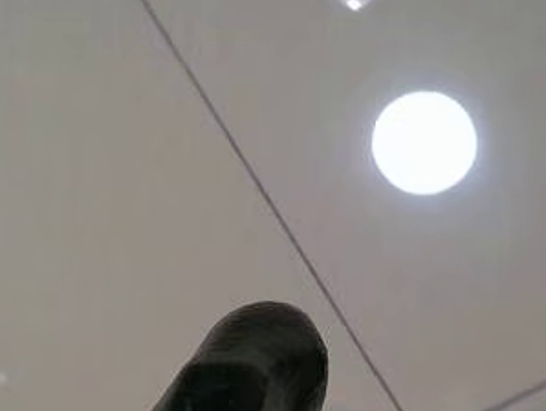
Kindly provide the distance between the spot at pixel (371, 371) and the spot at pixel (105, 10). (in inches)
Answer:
around 16.3 in
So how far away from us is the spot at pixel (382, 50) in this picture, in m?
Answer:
around 0.629 m
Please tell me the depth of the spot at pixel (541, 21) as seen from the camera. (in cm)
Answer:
around 57.7 cm
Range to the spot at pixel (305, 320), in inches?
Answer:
around 4.0 in
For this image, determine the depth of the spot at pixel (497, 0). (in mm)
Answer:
around 588 mm
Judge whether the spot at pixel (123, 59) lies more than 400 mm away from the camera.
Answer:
yes
